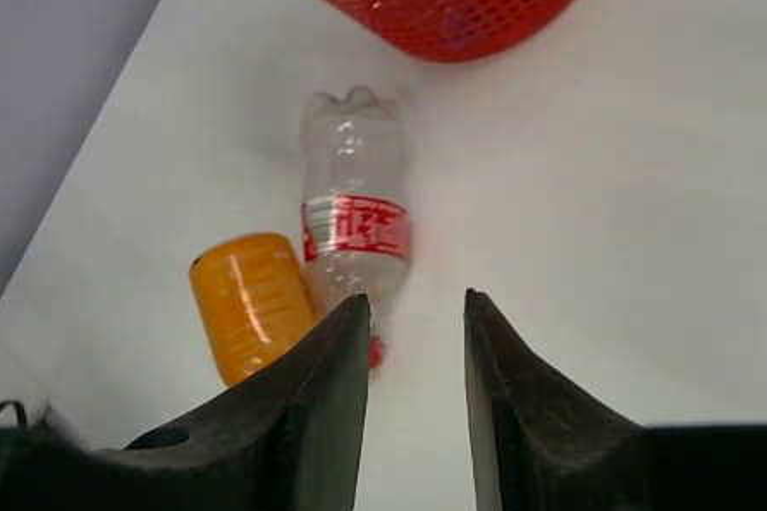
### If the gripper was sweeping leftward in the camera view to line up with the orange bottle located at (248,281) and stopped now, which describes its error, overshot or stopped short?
Stopped short

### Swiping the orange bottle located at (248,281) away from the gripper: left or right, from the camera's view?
Left

